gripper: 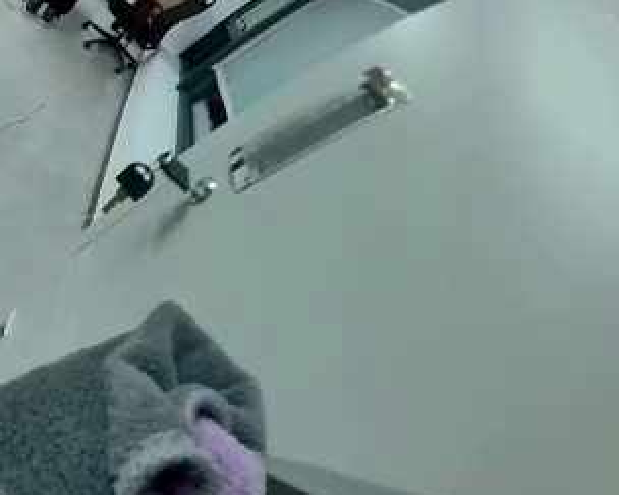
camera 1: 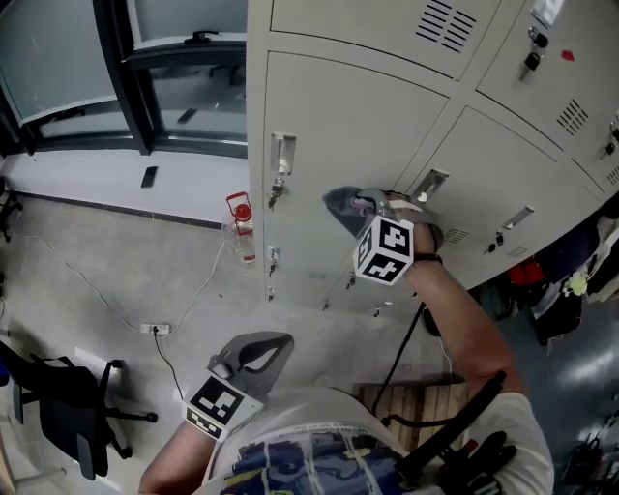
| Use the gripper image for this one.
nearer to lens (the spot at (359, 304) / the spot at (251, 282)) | the spot at (359, 304) |
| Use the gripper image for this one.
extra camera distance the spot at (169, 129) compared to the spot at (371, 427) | 1912 mm |
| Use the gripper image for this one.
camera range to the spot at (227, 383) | 107 mm |
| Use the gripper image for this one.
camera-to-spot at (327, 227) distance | 140 mm |
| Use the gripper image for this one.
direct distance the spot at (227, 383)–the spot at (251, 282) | 49 mm |
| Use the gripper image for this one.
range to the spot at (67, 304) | 204 mm |
